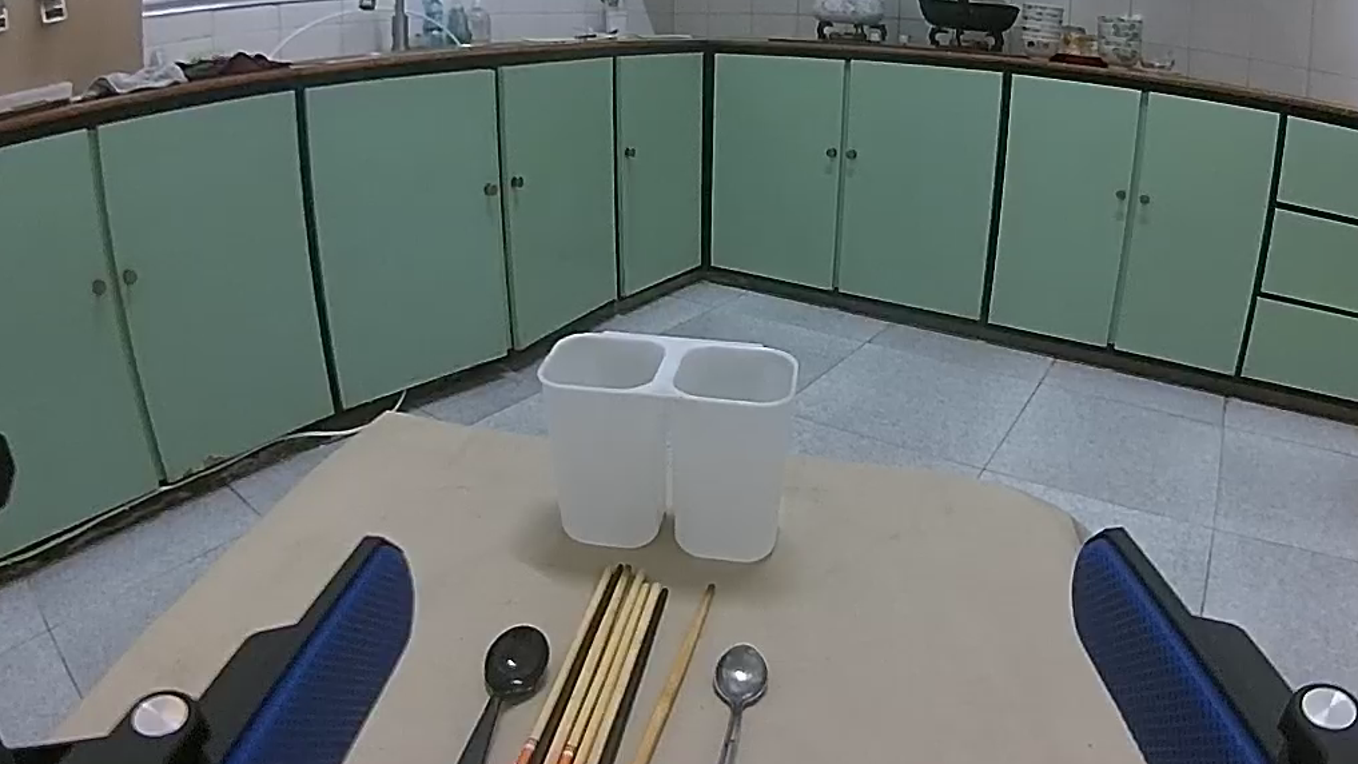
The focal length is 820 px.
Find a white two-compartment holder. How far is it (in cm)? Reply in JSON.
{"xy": [657, 421], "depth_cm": 47.0}
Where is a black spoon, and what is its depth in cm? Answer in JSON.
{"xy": [516, 663], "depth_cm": 39.2}
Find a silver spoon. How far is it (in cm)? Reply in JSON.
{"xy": [739, 680], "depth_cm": 39.9}
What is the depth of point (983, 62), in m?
2.020
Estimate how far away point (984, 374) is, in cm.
202.3
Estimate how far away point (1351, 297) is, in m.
1.626
